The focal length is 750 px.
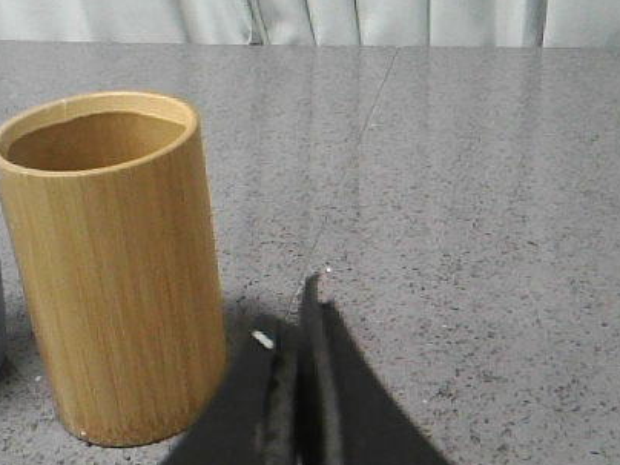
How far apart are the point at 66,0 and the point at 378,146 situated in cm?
46.6

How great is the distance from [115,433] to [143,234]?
96mm

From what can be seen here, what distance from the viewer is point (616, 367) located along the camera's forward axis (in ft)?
1.163

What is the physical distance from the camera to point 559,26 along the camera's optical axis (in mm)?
729

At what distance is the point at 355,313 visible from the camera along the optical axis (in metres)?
0.397

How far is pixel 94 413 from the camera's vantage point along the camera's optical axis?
1.051ft

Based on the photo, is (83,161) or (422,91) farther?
(422,91)

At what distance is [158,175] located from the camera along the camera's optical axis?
0.275 metres

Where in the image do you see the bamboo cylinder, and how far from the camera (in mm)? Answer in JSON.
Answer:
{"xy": [111, 263], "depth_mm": 280}

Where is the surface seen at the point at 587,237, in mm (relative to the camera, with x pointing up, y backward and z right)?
(-2, -447, 160)

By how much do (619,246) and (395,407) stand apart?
38.7 cm

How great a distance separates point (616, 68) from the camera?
0.677 m

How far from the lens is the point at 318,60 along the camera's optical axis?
0.742 metres

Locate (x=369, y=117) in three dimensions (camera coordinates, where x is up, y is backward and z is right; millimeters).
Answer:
(94, -616, 49)

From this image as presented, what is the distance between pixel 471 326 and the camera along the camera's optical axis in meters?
0.384

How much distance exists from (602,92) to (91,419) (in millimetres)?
493

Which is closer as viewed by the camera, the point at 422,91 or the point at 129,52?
the point at 422,91

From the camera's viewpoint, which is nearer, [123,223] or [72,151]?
[123,223]
